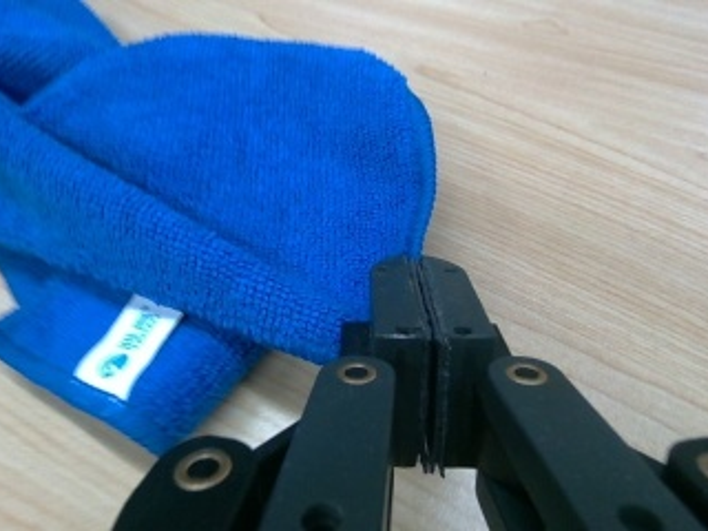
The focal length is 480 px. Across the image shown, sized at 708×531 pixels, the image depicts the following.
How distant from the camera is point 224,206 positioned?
0.456ft

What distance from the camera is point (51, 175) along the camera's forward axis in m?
0.134

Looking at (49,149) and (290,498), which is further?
(49,149)

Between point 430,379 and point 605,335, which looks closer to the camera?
point 430,379

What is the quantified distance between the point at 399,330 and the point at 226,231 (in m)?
0.074

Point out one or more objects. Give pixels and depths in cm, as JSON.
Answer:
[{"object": "glossy white label", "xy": [127, 344], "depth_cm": 11.7}]

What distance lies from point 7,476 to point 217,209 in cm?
9.0

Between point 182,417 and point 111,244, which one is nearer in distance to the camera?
point 182,417

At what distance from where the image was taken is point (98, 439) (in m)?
0.133

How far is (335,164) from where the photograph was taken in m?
0.146

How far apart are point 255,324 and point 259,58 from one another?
0.325 feet

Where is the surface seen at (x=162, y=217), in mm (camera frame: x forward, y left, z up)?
(122, 48, 12)

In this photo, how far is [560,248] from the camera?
0.511 ft

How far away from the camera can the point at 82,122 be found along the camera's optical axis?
0.517 feet

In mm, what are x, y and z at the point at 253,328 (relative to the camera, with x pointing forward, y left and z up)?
(111, 23, -14)

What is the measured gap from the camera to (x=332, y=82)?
159 millimetres

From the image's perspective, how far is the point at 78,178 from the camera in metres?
0.131

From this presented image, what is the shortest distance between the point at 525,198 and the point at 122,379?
0.136 metres
